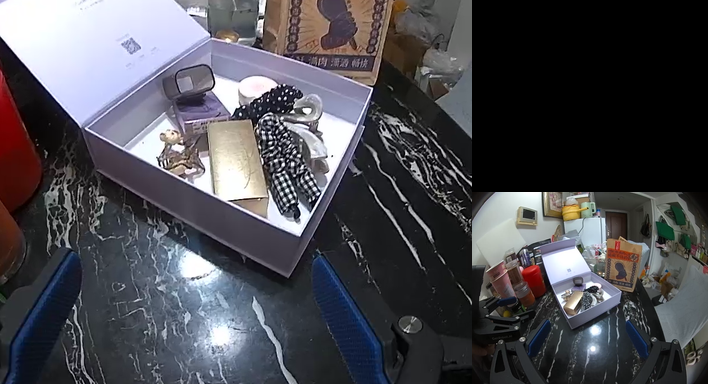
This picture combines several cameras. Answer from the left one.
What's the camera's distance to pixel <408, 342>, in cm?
7.1 centimeters
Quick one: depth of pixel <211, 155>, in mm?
306 millimeters
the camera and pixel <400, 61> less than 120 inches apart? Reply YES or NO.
YES
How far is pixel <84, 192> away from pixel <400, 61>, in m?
1.878 meters
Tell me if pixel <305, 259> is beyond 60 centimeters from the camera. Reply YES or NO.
NO
